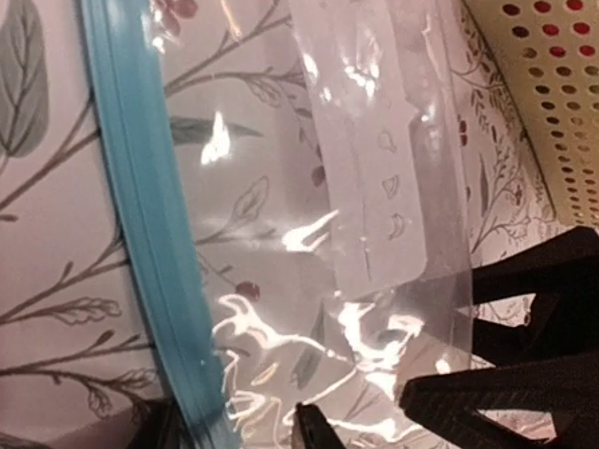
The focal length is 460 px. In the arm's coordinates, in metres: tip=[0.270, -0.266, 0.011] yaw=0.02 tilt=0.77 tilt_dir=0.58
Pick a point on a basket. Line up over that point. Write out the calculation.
Basket: at (560, 77)
Spot straight below the gripper: (212, 407)
Error right in the image ≈ 0.191 m
Error up in the image ≈ 0.103 m
Image right, in the arm's axes = (cos(yaw), sin(yaw)) = (cos(0.02), sin(0.02)) = (1.000, 0.020)
Image up, in the arm's axes = (-sin(yaw), cos(yaw)) = (-0.020, 1.000)
Move = error right × image right + error up × image up = 0.191 × (1.000, 0.020) + 0.103 × (-0.020, 1.000) = (0.189, 0.107) m
Target = tip + move = (0.270, -0.266) + (0.189, 0.107) = (0.459, -0.159) m
Length of the move = √(0.189² + 0.107²) = 0.217 m
Lined up before moving (within 0.02 m)? 0.217 ≥ 0.02, so no
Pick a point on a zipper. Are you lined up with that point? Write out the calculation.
Zipper: at (145, 251)
Spot straight below the gripper: (212, 407)
Error right in the image ≈ -0.016 m
Error up in the image ≈ 0.040 m
Image right, in the arm's axes = (cos(yaw), sin(yaw)) = (cos(0.02), sin(0.02)) = (1.000, 0.020)
Image up, in the arm's axes = (-sin(yaw), cos(yaw)) = (-0.020, 1.000)
Move = error right × image right + error up × image up = -0.016 × (1.000, 0.020) + 0.040 × (-0.020, 1.000) = (-0.017, 0.040) m
Target = tip + move = (0.270, -0.266) + (-0.017, 0.040) = (0.253, -0.226) m
Length of the move = √((-0.017)² + 0.040²) = 0.043 m
Lined up (within 0.02 m)? 0.043 ≥ 0.02, so no
